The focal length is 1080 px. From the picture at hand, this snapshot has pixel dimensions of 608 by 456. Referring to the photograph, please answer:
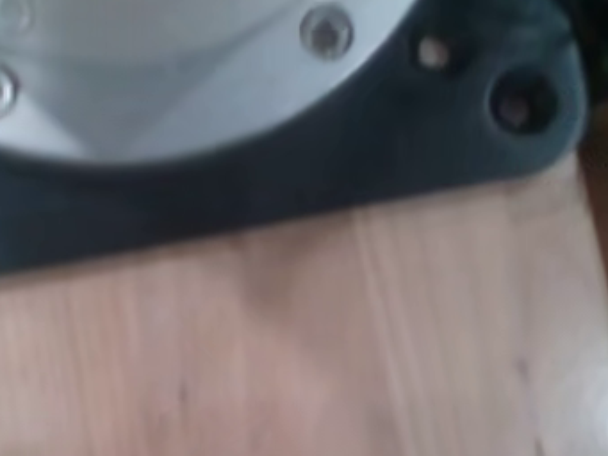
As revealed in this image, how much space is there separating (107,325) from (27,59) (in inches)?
2.37

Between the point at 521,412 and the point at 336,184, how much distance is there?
0.052 m

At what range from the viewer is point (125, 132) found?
0.537 feet

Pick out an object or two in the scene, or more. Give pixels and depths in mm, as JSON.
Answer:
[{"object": "counter", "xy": [291, 401], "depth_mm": 187}, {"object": "dark plate", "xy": [166, 207], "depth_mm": 167}]

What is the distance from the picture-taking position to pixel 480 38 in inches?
7.68

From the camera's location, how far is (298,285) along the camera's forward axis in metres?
0.190

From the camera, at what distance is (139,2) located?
0.376 ft

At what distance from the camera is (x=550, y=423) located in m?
0.194

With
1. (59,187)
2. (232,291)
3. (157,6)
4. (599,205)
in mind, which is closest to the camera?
(157,6)

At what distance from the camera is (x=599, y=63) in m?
0.197

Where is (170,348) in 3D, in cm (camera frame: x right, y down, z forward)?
(-2.3, 2.1, 18.5)

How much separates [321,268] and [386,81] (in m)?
0.036

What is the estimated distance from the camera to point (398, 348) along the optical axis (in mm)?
191

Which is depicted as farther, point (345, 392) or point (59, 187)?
point (345, 392)

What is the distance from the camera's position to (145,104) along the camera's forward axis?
15.3cm

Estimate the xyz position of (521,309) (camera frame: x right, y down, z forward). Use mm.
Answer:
(39, 15, 195)

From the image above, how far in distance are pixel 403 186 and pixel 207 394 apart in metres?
0.050

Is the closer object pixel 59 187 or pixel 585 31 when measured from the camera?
pixel 59 187
